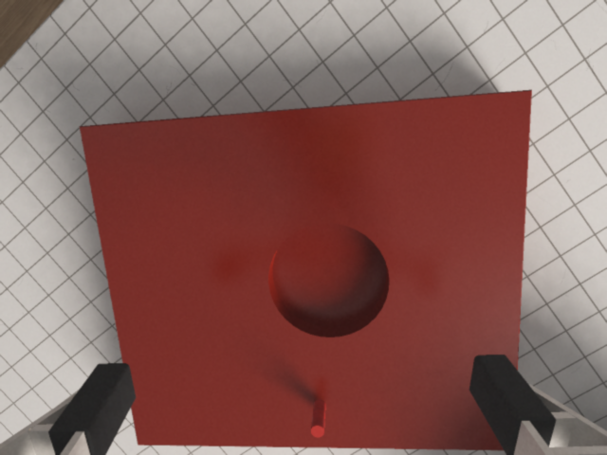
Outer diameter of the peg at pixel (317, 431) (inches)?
0.2 inches
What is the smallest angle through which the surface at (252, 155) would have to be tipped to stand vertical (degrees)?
90 degrees
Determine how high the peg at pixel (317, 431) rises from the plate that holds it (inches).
0.6 inches
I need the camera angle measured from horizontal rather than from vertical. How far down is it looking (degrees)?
77 degrees
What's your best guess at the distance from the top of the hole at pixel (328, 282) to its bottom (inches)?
0.4 inches
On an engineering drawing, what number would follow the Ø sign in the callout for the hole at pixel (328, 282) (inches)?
1.9 inches
